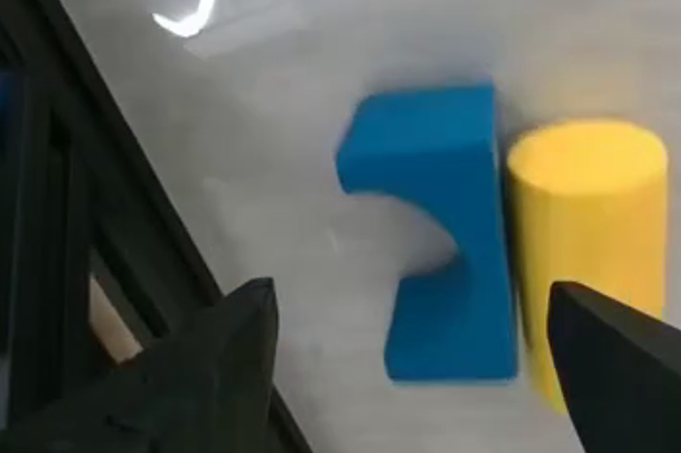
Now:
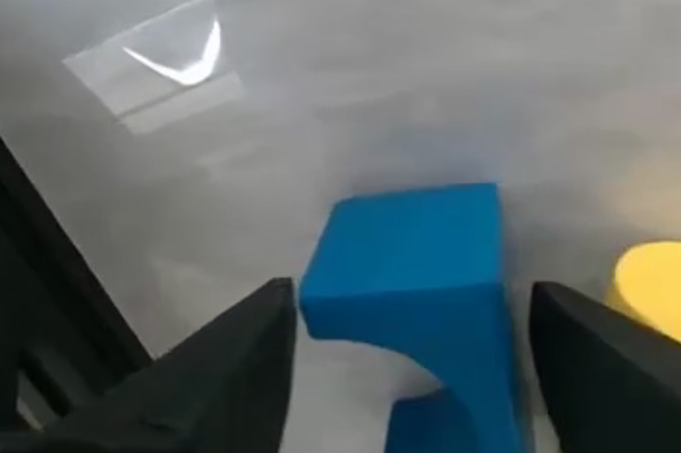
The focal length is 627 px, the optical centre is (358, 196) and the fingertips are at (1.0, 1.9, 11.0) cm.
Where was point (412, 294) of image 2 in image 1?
[424, 153]
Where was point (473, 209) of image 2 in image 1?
[472, 101]
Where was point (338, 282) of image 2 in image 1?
[368, 147]
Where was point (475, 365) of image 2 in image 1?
[467, 215]
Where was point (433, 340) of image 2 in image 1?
[441, 190]
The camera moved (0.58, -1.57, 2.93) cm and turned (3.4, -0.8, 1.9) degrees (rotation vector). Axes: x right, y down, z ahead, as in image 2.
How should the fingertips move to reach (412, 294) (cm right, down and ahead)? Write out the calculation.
Same point in image 1: (424, 153)
Lens distortion: small
Corrected for the turn = (424, 153) rotated by (-3.4, 0.8, -1.9) degrees = (432, 188)
Shift in y = 188 - 294 = -106 px
Pixels from centre = 188 - 196 = -8 px
Depth = (focal length * move down - pixels from centre * move ahead) / shift = (627 * (-1.57) - (-8) * 2.93) / (-106) = (-984.39 - (-23.44)) / (-106) = -960.95 / (-106) = 9.1 cm
Right of the camera = (x - centre x) * depth / focal length = (412 - 358) * 9.1 / 627 = 0.8 cm
Down from the camera = (y - centre y) * depth / focal length = (294 - 196) * 9.1 / 627 = 1.4 cm
From the fingertips = (right, down, depth) - fingertips = (0.8, 1.4, 9.1) - (1.0, 1.9, 11.0) = (-0.2, -0.5, -1.9) cm
Between the fingers? maybe
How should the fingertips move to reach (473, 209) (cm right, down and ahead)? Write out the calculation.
Same point in image 1: (472, 101)
Lens distortion: small
Corrected for the turn = (472, 101) rotated by (-3.4, 0.8, -1.9) degrees = (478, 135)
Shift in y = 135 - 209 = -74 px
Pixels from centre = 135 - 196 = -61 px
Depth = (focal length * move down - pixels from centre * move ahead) / shift = (627 * (-1.57) - (-61) * 2.93) / (-74) = (-984.39 - (-178.73)) / (-74) = -805.66 / (-74) = 10.9 cm
Right of the camera = (x - centre x) * depth / focal length = (473 - 358) * 10.9 / 627 = 2.0 cm
Down from the camera = (y - centre y) * depth / focal length = (209 - 196) * 10.9 / 627 = 0.2 cm
From the fingertips = (right, down, depth) - fingertips = (2.0, 0.2, 10.9) - (1.0, 1.9, 11.0) = (1.0, -1.7, -0.1) cm
Between the fingers? maybe
